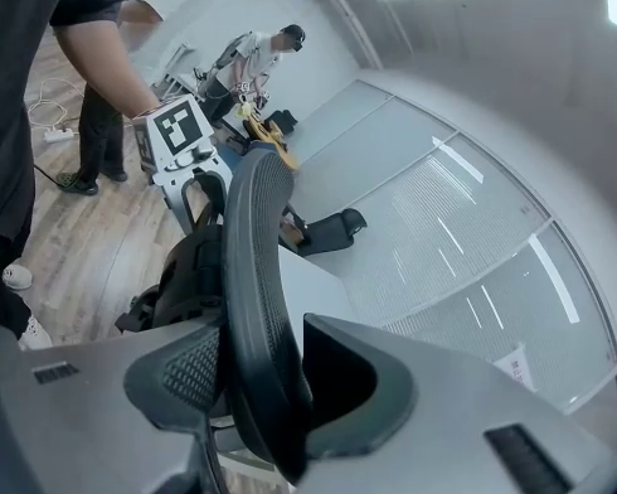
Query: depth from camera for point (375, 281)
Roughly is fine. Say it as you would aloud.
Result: five feet
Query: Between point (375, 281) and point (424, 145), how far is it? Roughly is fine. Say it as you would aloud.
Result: four feet
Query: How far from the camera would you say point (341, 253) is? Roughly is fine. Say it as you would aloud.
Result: five feet
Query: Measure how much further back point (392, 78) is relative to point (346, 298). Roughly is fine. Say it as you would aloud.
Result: two feet
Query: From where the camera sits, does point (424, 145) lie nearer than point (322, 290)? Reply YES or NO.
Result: NO
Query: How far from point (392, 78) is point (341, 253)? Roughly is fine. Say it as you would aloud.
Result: eight feet
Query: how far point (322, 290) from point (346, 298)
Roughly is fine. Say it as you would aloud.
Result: one foot
